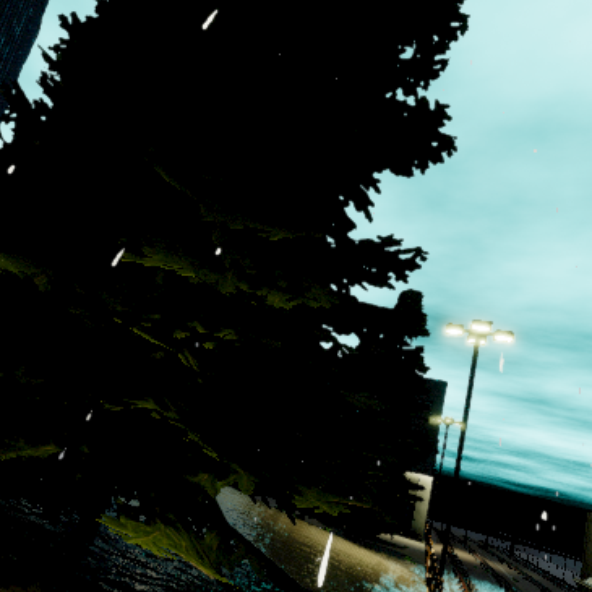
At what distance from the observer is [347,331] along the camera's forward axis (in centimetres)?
735

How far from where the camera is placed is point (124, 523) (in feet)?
14.0

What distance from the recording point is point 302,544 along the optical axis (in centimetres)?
1520

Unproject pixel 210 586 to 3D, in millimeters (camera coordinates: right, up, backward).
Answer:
(-1309, -4314, -7219)

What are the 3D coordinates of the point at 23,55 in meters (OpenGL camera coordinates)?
(-5.85, 5.04, -10.61)

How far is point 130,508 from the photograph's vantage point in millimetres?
4576

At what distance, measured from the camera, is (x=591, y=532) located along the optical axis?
2218 centimetres

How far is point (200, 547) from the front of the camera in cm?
512

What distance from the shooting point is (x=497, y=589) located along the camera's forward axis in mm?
23743

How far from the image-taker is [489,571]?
97.2 feet

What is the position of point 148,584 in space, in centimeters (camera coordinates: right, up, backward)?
(-195, -378, -623)

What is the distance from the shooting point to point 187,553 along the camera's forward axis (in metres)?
4.42
